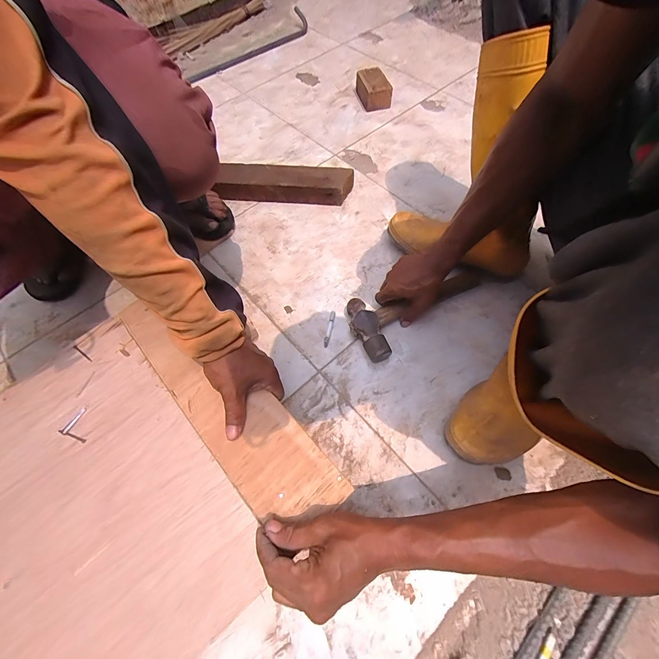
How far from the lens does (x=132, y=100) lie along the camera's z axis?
28.1cm

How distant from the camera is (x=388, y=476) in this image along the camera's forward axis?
46.2cm

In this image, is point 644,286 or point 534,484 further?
point 534,484

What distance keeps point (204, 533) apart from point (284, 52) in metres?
1.297

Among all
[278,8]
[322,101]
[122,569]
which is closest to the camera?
[122,569]

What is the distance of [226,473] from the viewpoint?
363 mm

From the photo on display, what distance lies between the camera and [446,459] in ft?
1.532

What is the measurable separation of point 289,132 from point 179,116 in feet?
2.028

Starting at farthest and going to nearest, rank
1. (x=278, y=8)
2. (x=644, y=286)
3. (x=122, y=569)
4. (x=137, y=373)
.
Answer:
(x=278, y=8) > (x=137, y=373) > (x=122, y=569) > (x=644, y=286)

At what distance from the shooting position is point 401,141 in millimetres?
793

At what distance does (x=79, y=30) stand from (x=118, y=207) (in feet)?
0.526

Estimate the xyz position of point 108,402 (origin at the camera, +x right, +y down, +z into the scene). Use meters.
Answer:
(-0.286, 0.094, 0.409)

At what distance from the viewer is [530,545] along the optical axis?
26.2 centimetres

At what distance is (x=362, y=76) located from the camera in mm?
839

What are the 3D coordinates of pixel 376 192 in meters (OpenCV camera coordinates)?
(0.107, -0.314, 0.724)

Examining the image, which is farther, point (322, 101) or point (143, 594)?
point (322, 101)

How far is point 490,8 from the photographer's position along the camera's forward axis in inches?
15.43

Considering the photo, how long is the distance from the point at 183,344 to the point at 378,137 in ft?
2.447

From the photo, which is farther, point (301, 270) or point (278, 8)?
point (278, 8)

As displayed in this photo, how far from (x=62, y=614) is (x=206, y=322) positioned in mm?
321

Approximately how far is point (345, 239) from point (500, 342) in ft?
1.164

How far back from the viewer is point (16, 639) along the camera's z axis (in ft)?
1.015

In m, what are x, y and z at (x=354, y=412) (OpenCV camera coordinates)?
(0.040, 0.132, 0.505)
